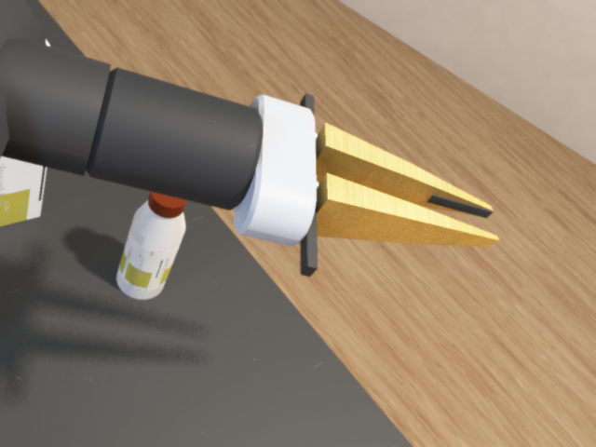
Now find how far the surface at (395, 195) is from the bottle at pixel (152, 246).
~0.237 m
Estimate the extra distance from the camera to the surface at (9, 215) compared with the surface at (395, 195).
~0.198 m
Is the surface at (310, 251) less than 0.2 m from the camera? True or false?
False
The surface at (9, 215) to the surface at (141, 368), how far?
~0.184 m
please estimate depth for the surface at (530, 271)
~1.971 m
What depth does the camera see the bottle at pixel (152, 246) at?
~0.542 m
